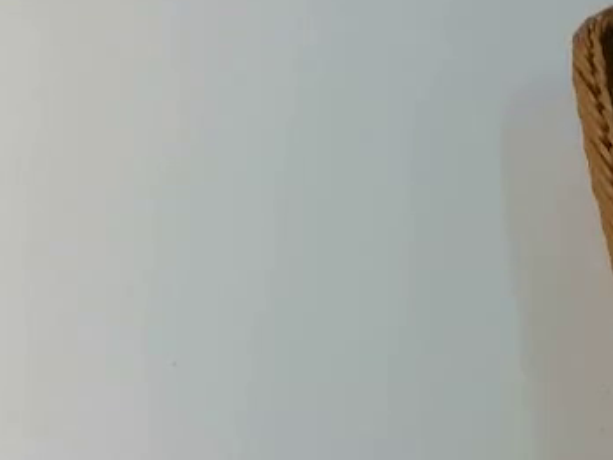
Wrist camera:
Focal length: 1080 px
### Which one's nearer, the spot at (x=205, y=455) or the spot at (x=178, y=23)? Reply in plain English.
The spot at (x=205, y=455) is nearer the lens.

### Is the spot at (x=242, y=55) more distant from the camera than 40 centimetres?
yes

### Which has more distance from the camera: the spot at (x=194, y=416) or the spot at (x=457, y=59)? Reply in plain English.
The spot at (x=457, y=59) is the more distant one.

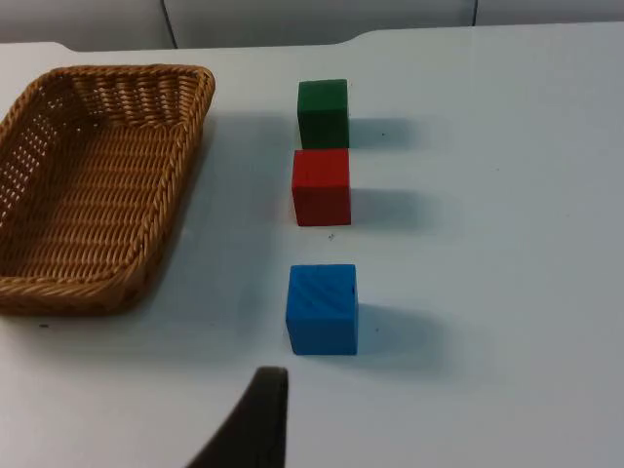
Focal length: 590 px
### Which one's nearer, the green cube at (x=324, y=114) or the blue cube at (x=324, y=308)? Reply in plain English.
The blue cube is nearer the lens.

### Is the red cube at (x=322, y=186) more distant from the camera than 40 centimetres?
yes

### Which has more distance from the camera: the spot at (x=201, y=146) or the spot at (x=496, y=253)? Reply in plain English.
The spot at (x=201, y=146) is the more distant one.

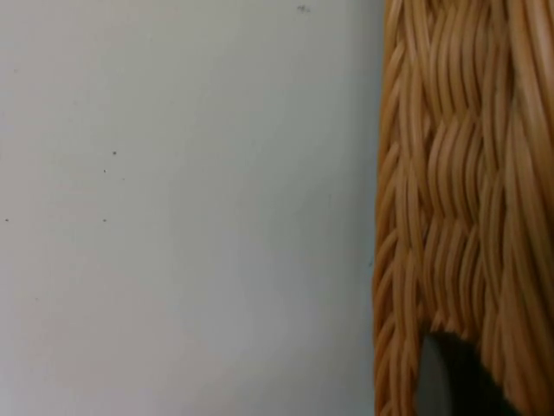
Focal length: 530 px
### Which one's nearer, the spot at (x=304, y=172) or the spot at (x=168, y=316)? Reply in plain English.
The spot at (x=168, y=316) is nearer the lens.

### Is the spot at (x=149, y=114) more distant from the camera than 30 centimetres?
no

